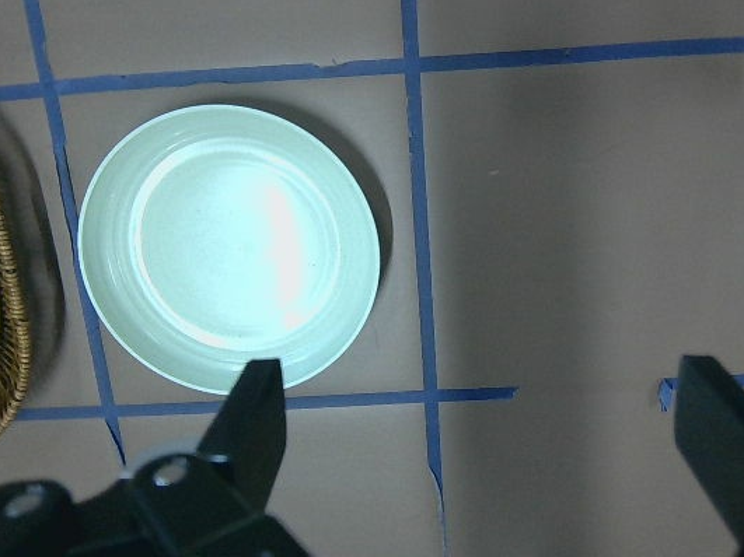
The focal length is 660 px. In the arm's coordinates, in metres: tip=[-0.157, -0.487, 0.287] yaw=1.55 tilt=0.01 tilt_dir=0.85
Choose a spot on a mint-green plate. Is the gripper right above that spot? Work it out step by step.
Mint-green plate: at (229, 245)
Spot straight below the gripper: (454, 185)
Gap right in the picture ≈ -0.154 m
Gap up in the picture ≈ -0.038 m
Picture right, in the arm's axes = (cos(yaw), sin(yaw)) = (cos(1.55), sin(1.55)) = (0.021, 1.000)
Picture up, in the arm's axes = (-sin(yaw), cos(yaw)) = (-1.000, 0.021)
Move = gap right * picture right + gap up * picture up = -0.154 * (0.021, 1.000) + (-0.038) * (-1.000, 0.021) = (0.035, -0.155) m
New position = tip + move = (-0.157, -0.487) + (0.035, -0.155) = (-0.122, -0.642) m
Length of the move = sqrt(0.035^2 + (-0.155)^2) = 0.159 m
Lined up (within 0.02 m)? 0.159 >= 0.02, so no
